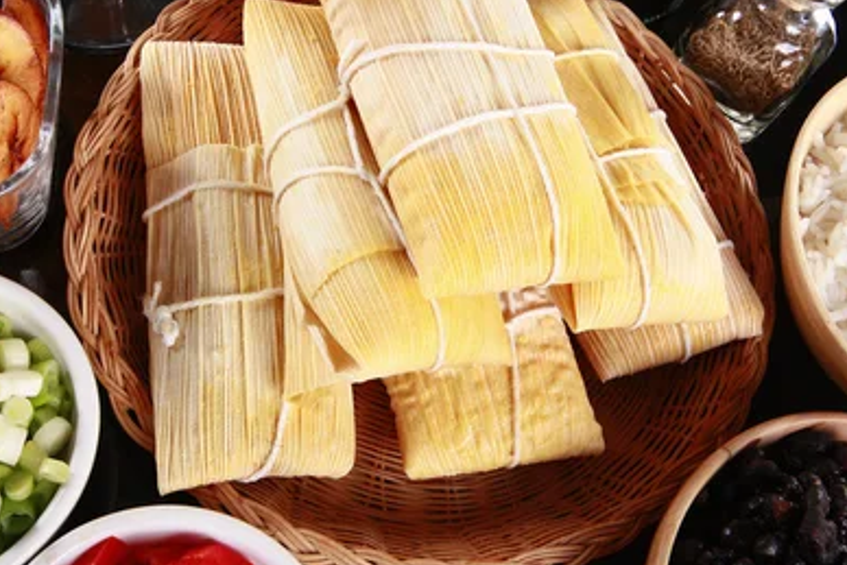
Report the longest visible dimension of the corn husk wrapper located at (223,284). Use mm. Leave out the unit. 168
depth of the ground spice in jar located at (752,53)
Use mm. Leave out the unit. 665
